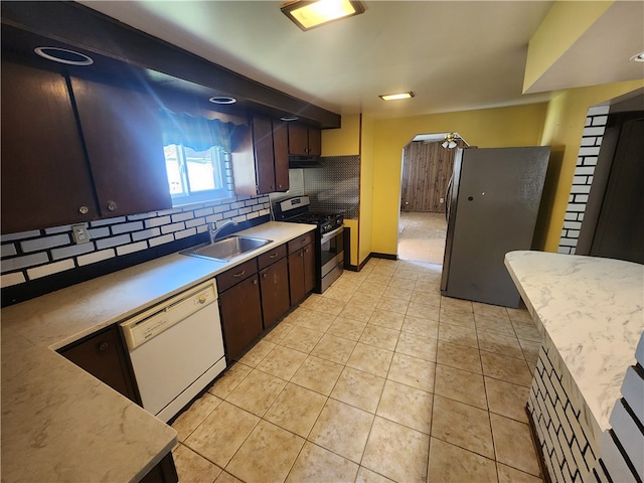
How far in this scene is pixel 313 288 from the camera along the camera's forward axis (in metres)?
3.20

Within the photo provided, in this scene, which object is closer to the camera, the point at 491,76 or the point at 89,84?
the point at 89,84

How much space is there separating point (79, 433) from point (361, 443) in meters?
1.37

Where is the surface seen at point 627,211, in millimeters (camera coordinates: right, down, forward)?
(2495, -243, 2096)

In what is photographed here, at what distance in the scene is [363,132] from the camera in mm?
3430

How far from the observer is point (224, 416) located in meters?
1.66

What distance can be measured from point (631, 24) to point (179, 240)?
2591mm

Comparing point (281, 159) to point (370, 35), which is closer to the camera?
point (370, 35)

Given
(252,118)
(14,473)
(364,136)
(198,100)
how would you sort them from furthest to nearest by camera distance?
1. (364,136)
2. (252,118)
3. (198,100)
4. (14,473)

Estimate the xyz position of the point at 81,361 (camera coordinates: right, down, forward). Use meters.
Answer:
(-1.05, 0.52, 1.12)

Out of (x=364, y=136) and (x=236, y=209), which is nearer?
(x=236, y=209)

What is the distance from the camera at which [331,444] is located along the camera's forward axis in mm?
1477

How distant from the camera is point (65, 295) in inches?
55.1

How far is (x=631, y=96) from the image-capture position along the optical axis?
1657 mm

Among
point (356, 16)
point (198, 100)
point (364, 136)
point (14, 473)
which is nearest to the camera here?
point (14, 473)

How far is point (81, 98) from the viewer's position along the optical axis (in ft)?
4.07

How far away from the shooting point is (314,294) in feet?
10.5

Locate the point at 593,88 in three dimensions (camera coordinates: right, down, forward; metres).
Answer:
(1.99, -1.12, 1.88)

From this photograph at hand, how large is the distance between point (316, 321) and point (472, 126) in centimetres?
313

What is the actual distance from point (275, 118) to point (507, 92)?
227 cm

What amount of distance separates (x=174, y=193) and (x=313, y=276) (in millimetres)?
1699

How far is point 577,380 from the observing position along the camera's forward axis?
0.75 meters

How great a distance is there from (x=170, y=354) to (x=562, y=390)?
2009 mm
